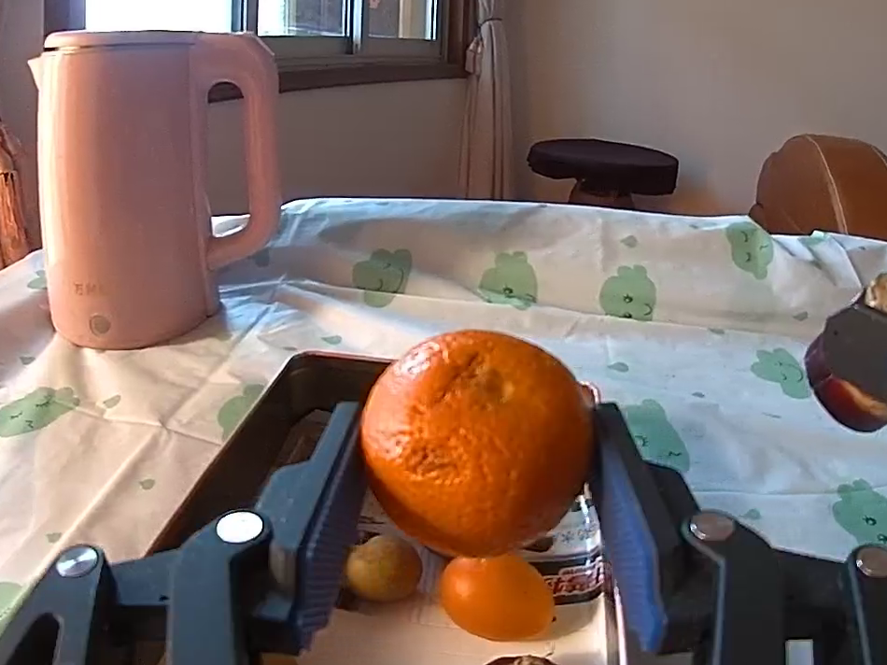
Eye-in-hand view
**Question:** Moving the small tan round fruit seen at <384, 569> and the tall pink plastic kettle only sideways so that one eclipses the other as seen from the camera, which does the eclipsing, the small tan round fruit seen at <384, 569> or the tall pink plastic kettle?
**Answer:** The small tan round fruit.

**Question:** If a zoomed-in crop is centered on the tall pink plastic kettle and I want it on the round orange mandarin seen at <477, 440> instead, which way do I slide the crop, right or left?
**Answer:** Right.

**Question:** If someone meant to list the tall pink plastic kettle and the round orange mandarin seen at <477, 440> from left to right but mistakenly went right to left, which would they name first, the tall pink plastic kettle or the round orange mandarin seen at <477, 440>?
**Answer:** The round orange mandarin.

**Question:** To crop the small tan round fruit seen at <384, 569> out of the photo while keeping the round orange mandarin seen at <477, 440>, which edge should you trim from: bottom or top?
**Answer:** Bottom.

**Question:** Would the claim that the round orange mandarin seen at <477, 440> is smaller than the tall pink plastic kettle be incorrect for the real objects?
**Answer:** No.

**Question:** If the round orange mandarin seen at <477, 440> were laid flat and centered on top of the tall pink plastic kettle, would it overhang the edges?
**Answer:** No.

